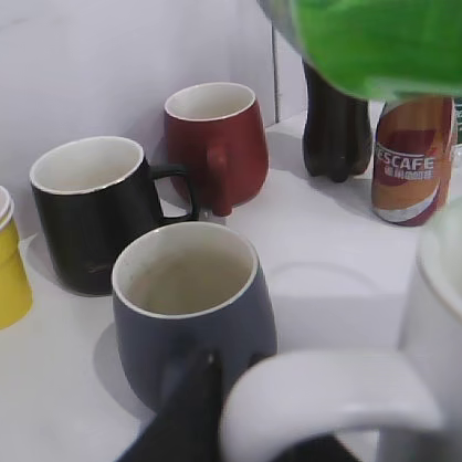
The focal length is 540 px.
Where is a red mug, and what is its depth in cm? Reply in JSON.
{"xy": [214, 133], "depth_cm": 43.9}
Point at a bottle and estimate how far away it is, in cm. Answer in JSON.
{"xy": [337, 140], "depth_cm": 47.7}
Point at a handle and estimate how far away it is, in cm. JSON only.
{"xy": [166, 170], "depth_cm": 40.5}
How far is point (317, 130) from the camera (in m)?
0.48
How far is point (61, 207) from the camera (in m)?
0.37
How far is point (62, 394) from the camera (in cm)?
33.6
